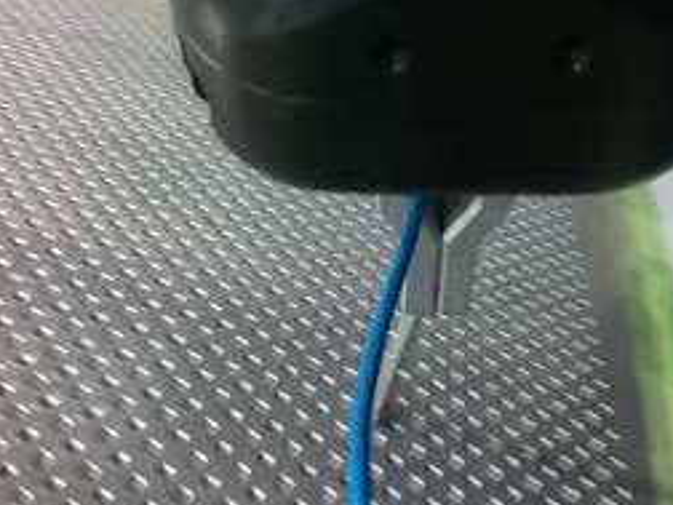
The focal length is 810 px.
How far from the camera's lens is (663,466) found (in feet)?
1.420

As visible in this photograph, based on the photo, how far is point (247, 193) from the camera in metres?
0.550

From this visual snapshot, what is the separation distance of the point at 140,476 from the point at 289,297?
149mm

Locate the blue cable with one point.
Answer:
[367, 375]

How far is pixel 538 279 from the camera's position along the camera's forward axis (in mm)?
551

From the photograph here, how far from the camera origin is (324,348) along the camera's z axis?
443 mm

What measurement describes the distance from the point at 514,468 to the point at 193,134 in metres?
0.334

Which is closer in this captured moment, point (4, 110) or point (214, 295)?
point (214, 295)

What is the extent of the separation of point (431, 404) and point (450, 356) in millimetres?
43

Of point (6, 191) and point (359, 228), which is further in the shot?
point (359, 228)

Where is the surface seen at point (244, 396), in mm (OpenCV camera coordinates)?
(-45, 71, 403)

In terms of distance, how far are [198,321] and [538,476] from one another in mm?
193

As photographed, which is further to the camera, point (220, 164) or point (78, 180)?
point (220, 164)

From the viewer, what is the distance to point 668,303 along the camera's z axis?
56.9 centimetres

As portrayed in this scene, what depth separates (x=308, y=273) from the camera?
0.495 meters

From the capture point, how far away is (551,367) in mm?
477

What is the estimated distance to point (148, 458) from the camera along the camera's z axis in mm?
361

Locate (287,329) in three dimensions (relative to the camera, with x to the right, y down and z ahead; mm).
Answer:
(-27, 43, 453)
